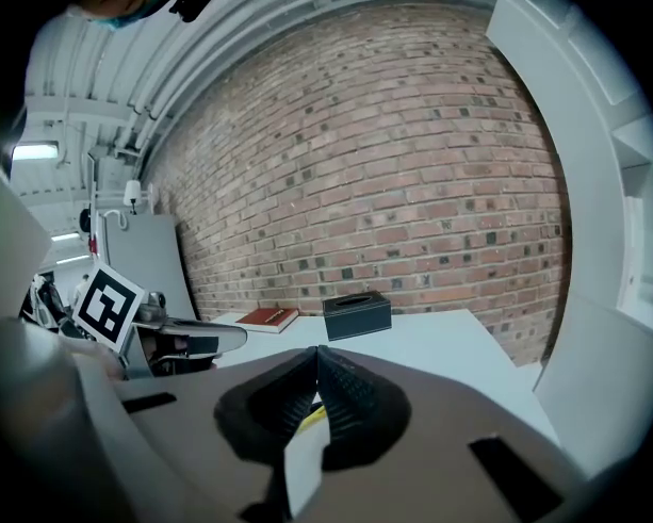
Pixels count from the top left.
Q1. The spot at pixel [300, 130] — depth, in inches? Digits only.
A1. 22

Q2. The spot at pixel [321, 132] farther than the spot at pixel [421, 177] by, in inches? Digits only.
A2. 3

Q3. Tell me the distance between the camera and the spot at pixel [337, 157]. (Unit: inches) Digits only.
A3. 21

